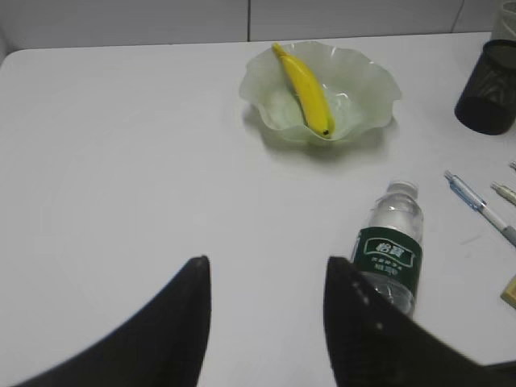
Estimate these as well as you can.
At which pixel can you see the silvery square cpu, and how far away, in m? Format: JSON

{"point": null, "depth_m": null}

Can you see a bottle? Format: JSON

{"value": true}

